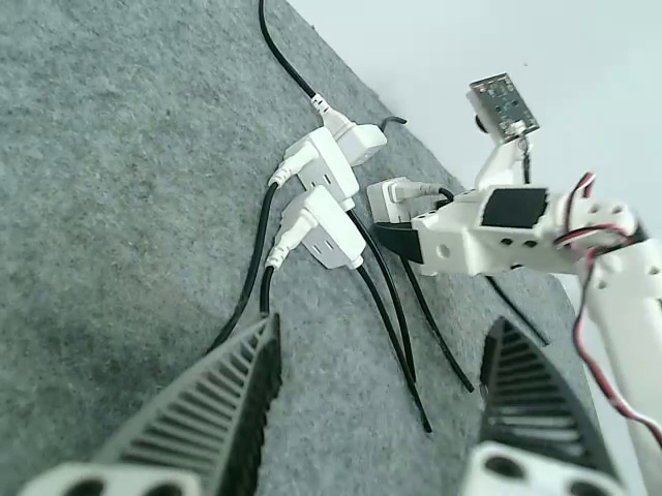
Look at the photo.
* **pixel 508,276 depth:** 0.584m.
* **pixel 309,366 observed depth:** 0.256m.
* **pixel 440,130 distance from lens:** 0.520m.
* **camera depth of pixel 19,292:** 0.162m.
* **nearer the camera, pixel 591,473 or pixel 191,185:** Pixel 591,473.
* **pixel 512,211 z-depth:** 0.262m.
